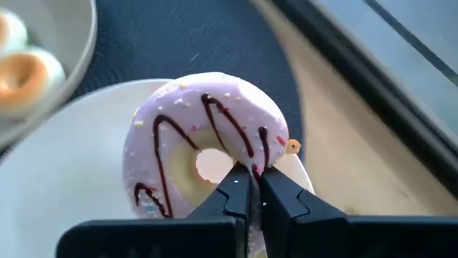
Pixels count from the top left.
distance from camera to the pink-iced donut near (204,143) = 10 centimetres
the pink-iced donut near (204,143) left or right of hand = Left
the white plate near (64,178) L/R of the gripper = Left
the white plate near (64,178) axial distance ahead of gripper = 4 centimetres
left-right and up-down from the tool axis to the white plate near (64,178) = Left: 12 centimetres, down: 3 centimetres
